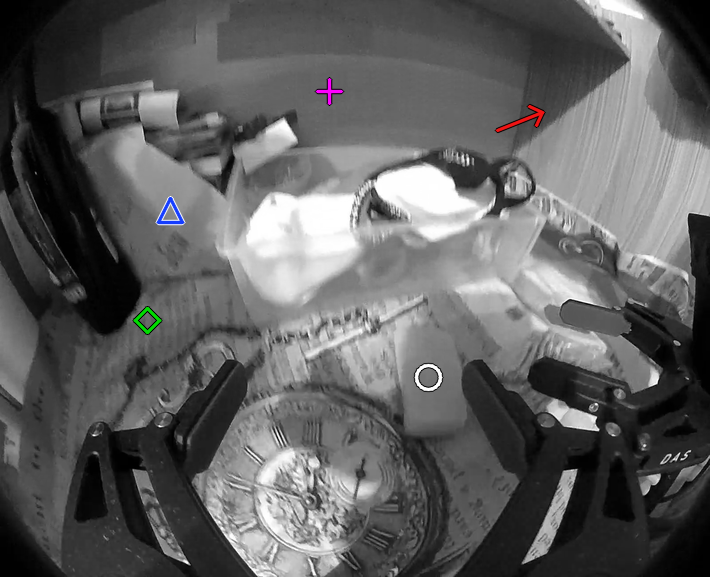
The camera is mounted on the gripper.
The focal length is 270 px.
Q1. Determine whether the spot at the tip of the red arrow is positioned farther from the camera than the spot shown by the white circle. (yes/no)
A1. yes

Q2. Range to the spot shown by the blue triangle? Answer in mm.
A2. 201 millimetres

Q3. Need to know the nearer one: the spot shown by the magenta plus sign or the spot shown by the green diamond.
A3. the spot shown by the green diamond

